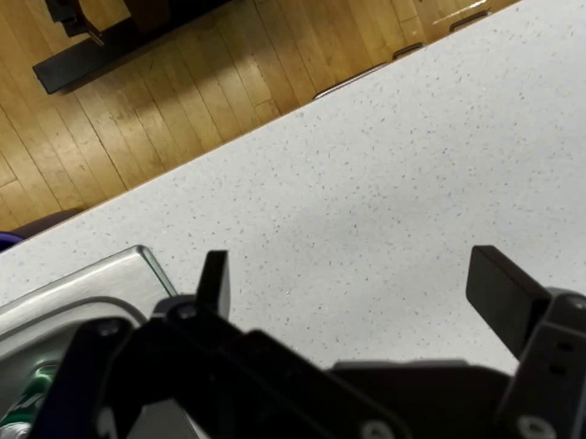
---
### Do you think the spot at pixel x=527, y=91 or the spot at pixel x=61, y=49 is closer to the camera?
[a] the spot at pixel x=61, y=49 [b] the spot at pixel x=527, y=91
[b] the spot at pixel x=527, y=91

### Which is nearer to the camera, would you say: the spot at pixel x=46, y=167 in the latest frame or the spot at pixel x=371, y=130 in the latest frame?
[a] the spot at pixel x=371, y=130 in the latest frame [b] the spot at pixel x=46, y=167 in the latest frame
[a] the spot at pixel x=371, y=130 in the latest frame

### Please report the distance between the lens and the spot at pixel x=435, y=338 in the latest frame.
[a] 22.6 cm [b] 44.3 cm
[b] 44.3 cm

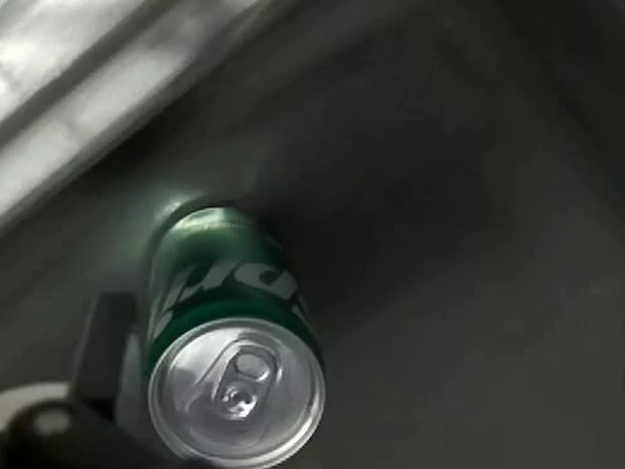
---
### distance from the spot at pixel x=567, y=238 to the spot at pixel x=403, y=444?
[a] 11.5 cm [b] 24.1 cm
[a] 11.5 cm

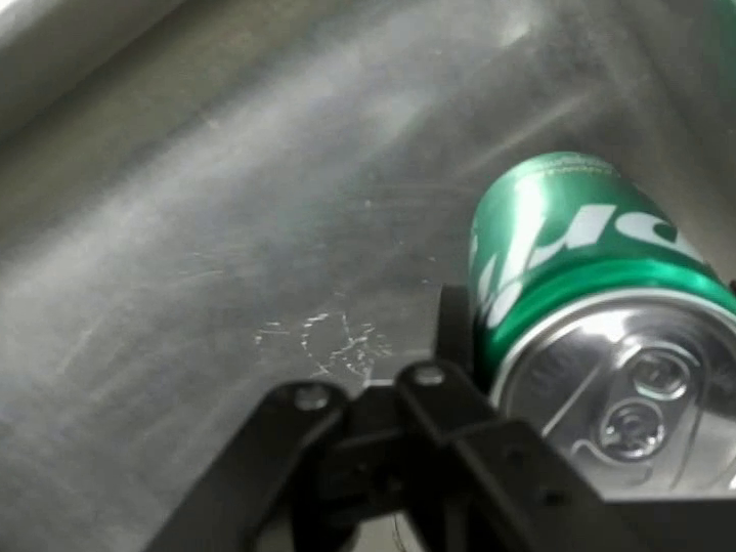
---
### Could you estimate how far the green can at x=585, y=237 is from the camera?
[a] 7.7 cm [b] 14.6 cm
[b] 14.6 cm

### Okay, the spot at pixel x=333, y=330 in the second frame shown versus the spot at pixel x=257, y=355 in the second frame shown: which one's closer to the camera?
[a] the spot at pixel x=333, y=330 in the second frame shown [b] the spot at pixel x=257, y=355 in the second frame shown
[b] the spot at pixel x=257, y=355 in the second frame shown

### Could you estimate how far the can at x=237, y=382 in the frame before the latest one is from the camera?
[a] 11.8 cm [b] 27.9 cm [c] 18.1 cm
[b] 27.9 cm

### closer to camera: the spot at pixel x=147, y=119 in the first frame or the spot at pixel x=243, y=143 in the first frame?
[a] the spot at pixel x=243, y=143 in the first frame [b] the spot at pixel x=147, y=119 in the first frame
[a] the spot at pixel x=243, y=143 in the first frame

